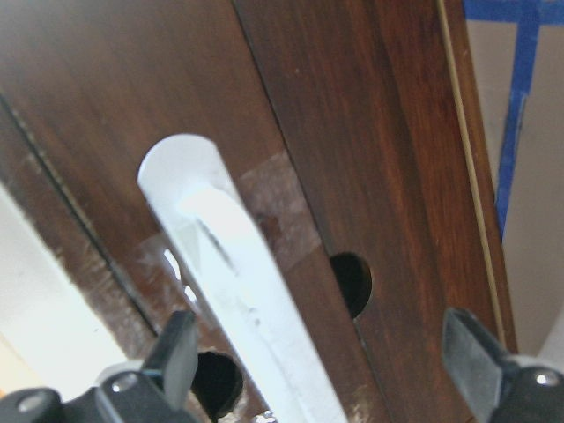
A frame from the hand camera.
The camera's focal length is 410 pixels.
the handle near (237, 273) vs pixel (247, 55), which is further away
Pixel (247, 55).

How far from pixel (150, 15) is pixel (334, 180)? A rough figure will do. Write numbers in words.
Ten centimetres.

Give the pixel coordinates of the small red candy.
Not in this picture.

